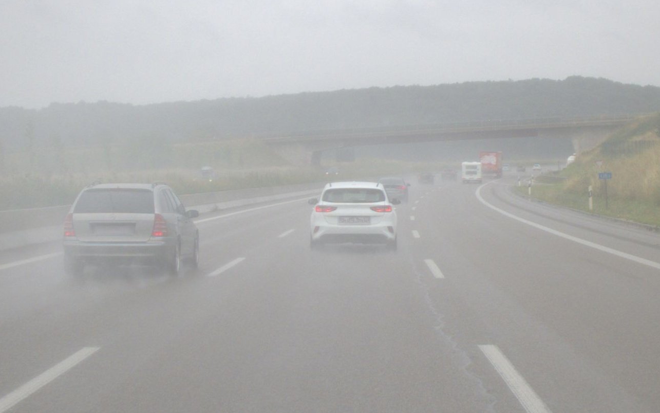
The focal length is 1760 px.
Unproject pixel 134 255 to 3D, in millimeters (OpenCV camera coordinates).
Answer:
(-2638, 662, 23843)

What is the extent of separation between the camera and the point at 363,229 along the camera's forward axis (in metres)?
34.2

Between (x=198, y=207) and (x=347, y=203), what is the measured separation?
10256mm

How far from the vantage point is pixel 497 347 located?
1615 centimetres

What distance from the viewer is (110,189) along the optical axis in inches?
952

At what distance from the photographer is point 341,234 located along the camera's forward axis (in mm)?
34200

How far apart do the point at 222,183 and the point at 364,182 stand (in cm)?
1100

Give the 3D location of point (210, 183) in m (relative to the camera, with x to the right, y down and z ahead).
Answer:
(-1.64, -0.31, 24.21)

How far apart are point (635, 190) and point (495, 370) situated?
2335 inches

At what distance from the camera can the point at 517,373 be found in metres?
13.8

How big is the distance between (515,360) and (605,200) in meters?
59.5

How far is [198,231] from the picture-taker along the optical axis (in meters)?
24.2

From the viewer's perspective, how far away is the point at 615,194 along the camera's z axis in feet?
238

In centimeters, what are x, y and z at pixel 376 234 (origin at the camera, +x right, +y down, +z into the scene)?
(91, 55, 3419)

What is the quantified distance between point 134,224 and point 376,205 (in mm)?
10908

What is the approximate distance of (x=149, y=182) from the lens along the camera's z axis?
24015mm

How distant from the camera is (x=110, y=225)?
2394 cm
